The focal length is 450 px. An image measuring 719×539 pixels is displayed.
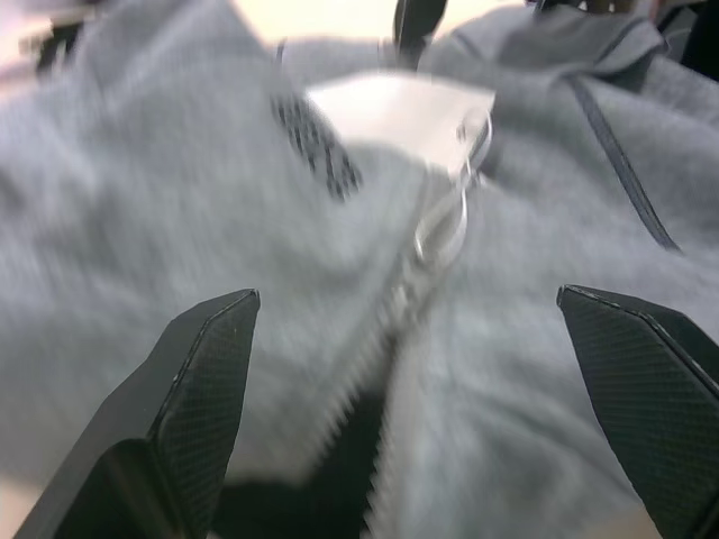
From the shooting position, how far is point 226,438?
0.254ft

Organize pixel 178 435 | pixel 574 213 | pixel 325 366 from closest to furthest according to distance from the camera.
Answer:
pixel 178 435, pixel 325 366, pixel 574 213

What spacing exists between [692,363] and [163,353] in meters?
0.080

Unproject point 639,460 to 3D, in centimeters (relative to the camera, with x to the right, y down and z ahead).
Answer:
(4.7, 3.2, 7.4)

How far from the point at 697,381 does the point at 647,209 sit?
11.6 cm

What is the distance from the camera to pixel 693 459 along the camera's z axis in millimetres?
63

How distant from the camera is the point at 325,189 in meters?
0.137

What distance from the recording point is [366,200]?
0.137m

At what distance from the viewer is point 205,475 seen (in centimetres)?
7.0

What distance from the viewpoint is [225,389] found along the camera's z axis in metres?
0.078

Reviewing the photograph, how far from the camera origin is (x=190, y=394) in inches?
2.57

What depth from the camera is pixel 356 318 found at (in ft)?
0.387

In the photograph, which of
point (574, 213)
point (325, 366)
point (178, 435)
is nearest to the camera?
point (178, 435)

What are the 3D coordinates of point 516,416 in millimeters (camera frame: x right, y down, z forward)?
(38, 35, 107)

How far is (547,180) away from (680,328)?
0.353 ft

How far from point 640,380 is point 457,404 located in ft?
0.146

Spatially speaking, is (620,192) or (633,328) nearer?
(633,328)

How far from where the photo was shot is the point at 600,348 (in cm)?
8.6

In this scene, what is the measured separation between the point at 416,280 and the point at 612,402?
5.9 centimetres

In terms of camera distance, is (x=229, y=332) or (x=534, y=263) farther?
(x=534, y=263)

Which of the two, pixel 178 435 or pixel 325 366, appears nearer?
pixel 178 435

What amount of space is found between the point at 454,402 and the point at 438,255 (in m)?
0.045

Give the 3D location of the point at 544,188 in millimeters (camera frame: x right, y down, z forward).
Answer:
(69, -31, 166)
